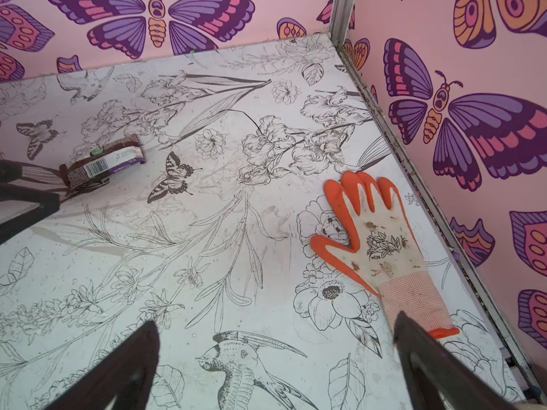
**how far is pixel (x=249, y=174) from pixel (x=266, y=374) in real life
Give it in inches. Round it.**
I'd say 10 in.

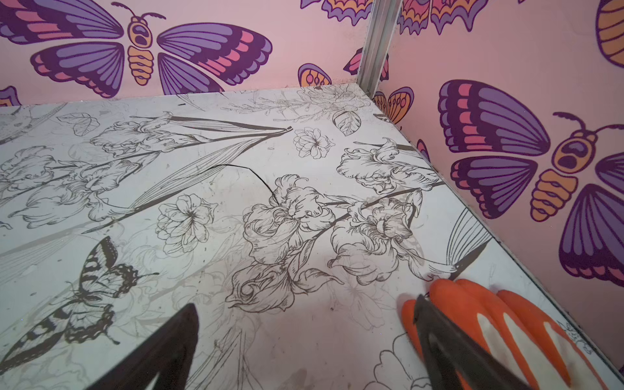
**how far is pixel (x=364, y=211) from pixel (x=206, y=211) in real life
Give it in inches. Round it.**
I'd say 6 in.

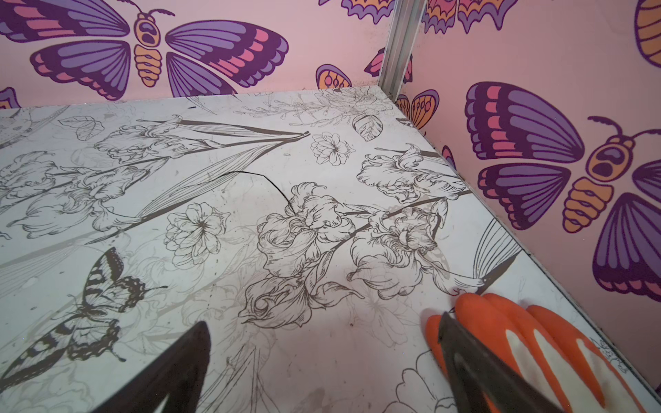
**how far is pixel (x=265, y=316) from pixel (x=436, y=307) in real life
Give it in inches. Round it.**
I'd say 5 in.

